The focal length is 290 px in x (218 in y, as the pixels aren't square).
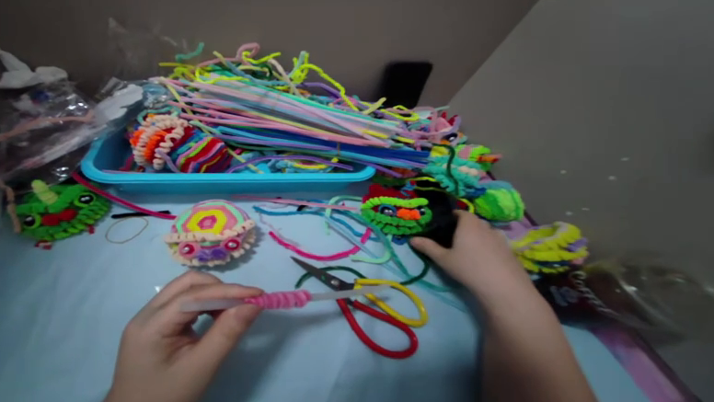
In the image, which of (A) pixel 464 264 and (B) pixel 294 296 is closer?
(B) pixel 294 296

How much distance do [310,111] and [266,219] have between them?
0.674 ft

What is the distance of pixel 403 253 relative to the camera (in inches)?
16.52

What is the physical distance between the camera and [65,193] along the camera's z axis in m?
0.259

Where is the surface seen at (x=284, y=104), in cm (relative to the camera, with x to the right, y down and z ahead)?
(-10.0, -17.8, 36.8)

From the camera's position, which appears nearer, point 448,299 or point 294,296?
point 294,296

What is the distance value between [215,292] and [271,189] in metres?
0.234

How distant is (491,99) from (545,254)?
334mm

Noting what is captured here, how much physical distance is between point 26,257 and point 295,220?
30.1cm

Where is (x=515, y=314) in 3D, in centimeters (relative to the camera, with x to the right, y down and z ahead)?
(12.2, 12.0, 30.7)

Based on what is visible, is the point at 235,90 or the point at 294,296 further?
the point at 235,90

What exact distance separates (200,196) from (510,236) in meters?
0.452

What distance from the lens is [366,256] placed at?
39.0 cm

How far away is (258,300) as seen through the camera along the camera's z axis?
0.206 m

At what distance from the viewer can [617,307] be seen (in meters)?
0.363

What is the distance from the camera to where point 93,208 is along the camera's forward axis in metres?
0.282

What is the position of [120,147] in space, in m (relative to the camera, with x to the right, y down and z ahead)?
(-0.315, -0.091, 0.317)

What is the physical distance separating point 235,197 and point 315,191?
0.117 meters

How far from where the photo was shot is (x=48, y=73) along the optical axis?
302 mm

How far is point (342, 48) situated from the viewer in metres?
1.036

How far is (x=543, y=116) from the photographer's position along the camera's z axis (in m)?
0.523
